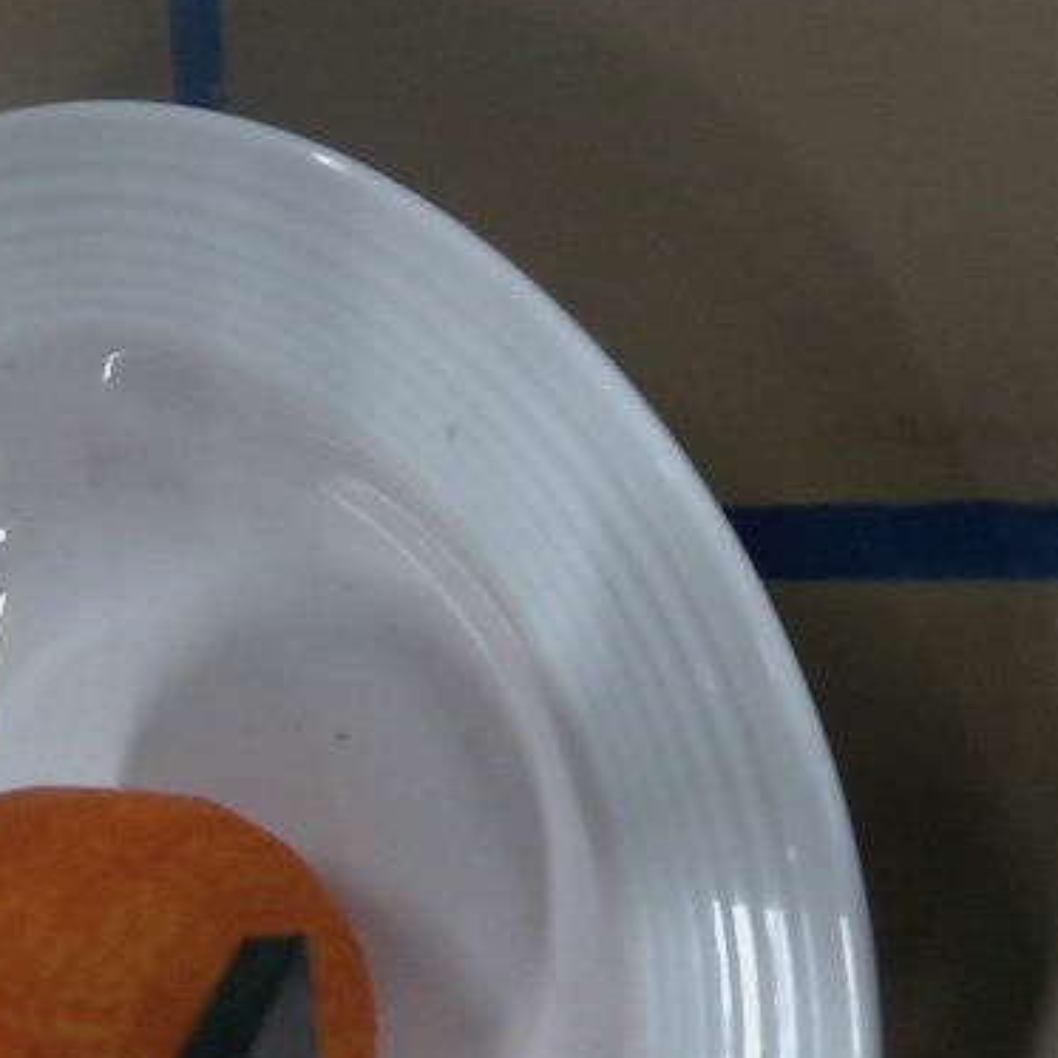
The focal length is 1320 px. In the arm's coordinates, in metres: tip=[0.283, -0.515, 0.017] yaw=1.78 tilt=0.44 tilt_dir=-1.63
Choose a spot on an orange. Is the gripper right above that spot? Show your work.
Orange: at (12, 971)
Spot straight below the gripper: (704, 957)
Offset right in the image: about -0.068 m
Offset up in the image: about 0.004 m
Image right, in the arm's axes = (cos(yaw), sin(yaw)) = (cos(1.78), sin(1.78)) = (-0.208, 0.978)
Image up, in the arm's axes = (-sin(yaw), cos(yaw)) = (-0.978, -0.208)
Move = offset right * image right + offset up * image up = -0.068 * (-0.208, 0.978) + 0.004 * (-0.978, -0.208) = (0.010, -0.067) m
New position = tip + move = (0.283, -0.515) + (0.010, -0.067) = (0.293, -0.582) m
Distance to move = sqrt(0.010^2 + (-0.067)^2) = 0.068 m
Lined up (within 0.02 m)? 0.068 >= 0.02, so no
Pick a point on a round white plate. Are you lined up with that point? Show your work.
Round white plate: at (137, 452)
Spot straight below the gripper: (704, 957)
Offset right in the image: about -0.087 m
Offset up in the image: about 0.065 m
Image right, in the arm's axes = (cos(yaw), sin(yaw)) = (cos(1.78), sin(1.78)) = (-0.208, 0.978)
Image up, in the arm's axes = (-sin(yaw), cos(yaw)) = (-0.978, -0.208)
Move = offset right * image right + offset up * image up = -0.087 * (-0.208, 0.978) + 0.065 * (-0.978, -0.208) = (-0.045, -0.099) m
New position = tip + move = (0.283, -0.515) + (-0.045, -0.099) = (0.238, -0.614) m
Distance to move = sqrt((-0.045)^2 + (-0.099)^2) = 0.109 m
Lined up (within 0.02 m)? 0.109 >= 0.02, so no
